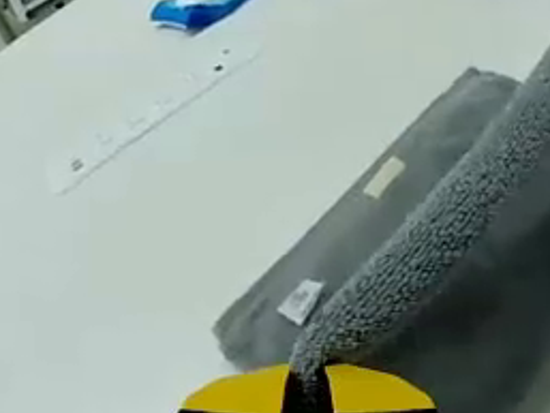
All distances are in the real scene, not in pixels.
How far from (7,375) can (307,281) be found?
0.927ft

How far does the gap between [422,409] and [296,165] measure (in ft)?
1.038

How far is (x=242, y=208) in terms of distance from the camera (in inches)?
14.82

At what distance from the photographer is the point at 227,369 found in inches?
11.57

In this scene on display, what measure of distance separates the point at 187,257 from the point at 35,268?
0.173 meters

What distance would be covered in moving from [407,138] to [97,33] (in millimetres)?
588

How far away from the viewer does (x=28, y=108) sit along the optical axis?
0.608m

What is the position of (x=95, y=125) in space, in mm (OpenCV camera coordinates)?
(-222, -94, 518)

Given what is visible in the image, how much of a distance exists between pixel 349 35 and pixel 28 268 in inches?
16.99

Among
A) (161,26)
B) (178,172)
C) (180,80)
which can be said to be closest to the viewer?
(178,172)

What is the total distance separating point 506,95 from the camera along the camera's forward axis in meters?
0.359

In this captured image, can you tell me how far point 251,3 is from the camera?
0.605m

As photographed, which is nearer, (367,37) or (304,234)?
(304,234)

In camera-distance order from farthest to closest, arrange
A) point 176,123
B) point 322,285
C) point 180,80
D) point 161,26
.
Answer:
point 161,26, point 180,80, point 176,123, point 322,285

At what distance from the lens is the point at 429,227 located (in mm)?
125

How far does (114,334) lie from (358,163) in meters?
0.243

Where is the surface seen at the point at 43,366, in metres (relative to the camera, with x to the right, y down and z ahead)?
(-0.197, 0.138, 0.331)

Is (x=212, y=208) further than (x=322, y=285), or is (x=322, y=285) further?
(x=212, y=208)

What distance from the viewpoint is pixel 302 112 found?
0.428m

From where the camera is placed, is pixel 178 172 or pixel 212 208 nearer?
pixel 212 208

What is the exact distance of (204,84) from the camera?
50.4 centimetres

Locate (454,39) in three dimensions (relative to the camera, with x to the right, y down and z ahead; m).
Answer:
(0.192, -0.178, 0.437)

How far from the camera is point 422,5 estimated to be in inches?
19.41
